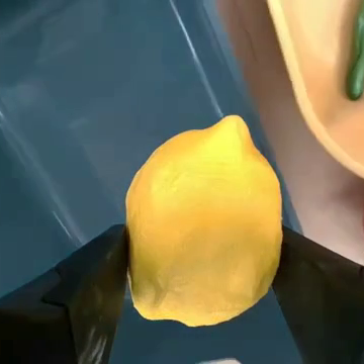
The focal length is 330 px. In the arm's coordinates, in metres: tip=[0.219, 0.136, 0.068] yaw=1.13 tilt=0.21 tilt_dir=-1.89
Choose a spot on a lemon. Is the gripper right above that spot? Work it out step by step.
Lemon: at (204, 234)
Spot straight below the gripper: (198, 239)
Error right in the picture ≈ 0.003 m
Error up in the picture ≈ 0.015 m
Picture right, in the arm's axes = (cos(yaw), sin(yaw)) = (cos(1.13), sin(1.13)) = (0.427, 0.904)
Picture up, in the arm's axes = (-sin(yaw), cos(yaw)) = (-0.904, 0.427)
Move = error right * picture right + error up * picture up = 0.003 * (0.427, 0.904) + 0.015 * (-0.904, 0.427) = (-0.012, 0.009) m
Goal = tip + move = (0.219, 0.136) + (-0.012, 0.009) = (0.207, 0.145) m
Distance to move = sqrt((-0.012)^2 + 0.009^2) = 0.015 m
Lined up (within 0.02 m)? 0.015 < 0.02, so yes
